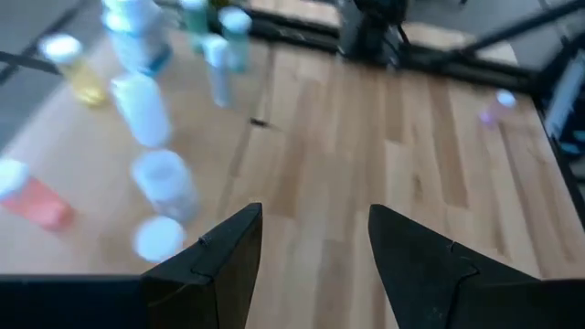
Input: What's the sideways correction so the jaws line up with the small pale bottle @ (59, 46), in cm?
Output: left 20.9
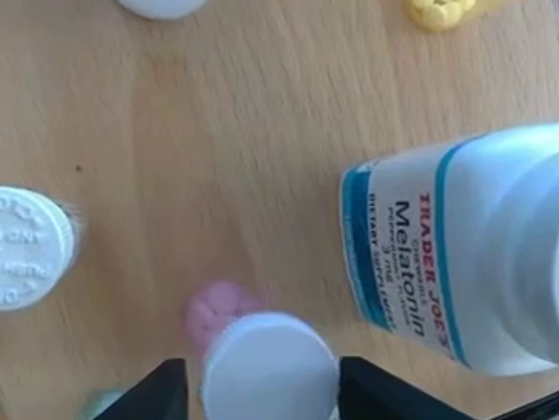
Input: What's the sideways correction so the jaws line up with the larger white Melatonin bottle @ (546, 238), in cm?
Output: right 3.9
